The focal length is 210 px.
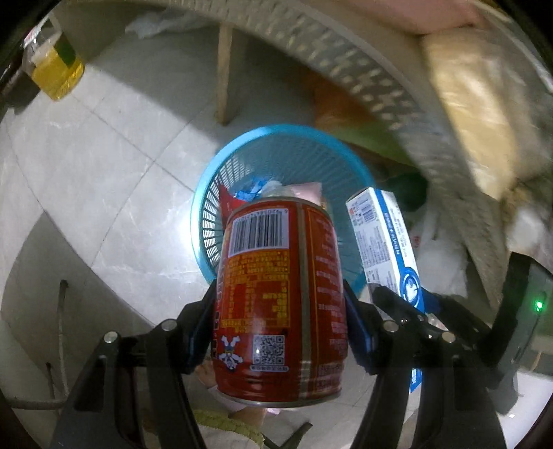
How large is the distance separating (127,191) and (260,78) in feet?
1.353

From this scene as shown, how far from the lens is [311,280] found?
8.2 cm

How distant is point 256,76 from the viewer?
1.391ft

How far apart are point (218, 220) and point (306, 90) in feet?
1.426

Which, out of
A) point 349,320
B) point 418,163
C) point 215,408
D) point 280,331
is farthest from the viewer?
point 215,408

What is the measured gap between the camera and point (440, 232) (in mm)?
358

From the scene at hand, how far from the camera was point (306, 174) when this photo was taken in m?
0.311

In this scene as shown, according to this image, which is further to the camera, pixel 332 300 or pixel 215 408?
pixel 215 408

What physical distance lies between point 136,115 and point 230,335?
0.541 m

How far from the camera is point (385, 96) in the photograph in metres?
0.134

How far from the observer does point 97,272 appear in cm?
35.7

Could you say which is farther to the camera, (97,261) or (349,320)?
(97,261)

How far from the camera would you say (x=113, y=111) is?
0.352 metres

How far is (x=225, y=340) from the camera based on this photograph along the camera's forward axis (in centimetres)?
7.4

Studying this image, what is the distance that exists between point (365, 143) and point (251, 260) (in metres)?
0.390

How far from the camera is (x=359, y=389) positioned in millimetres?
530

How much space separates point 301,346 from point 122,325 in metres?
0.504

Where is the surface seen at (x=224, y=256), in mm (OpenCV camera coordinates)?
(-25, 11, 99)

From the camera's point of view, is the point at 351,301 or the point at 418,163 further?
the point at 418,163

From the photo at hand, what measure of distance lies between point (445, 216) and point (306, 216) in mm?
432

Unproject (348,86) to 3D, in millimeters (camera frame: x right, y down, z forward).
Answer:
(64, -130, 148)

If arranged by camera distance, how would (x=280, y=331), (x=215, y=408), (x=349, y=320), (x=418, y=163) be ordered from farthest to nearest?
1. (x=215, y=408)
2. (x=418, y=163)
3. (x=349, y=320)
4. (x=280, y=331)

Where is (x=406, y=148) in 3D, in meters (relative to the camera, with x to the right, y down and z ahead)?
(0.128, -0.083, 0.169)
